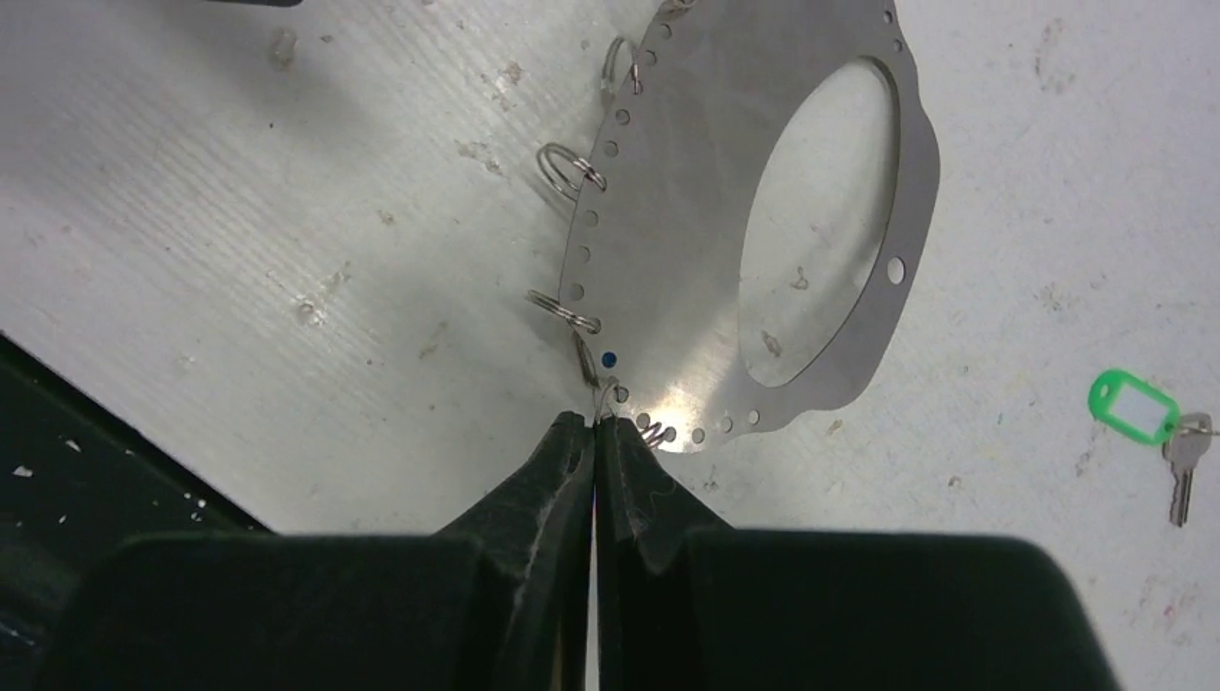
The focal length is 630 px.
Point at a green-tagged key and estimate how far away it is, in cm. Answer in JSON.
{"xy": [1128, 403], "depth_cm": 26.0}
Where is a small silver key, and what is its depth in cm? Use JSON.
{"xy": [1187, 445], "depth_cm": 27.3}
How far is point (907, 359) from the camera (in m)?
0.233
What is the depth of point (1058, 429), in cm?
25.6
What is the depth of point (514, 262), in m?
0.194
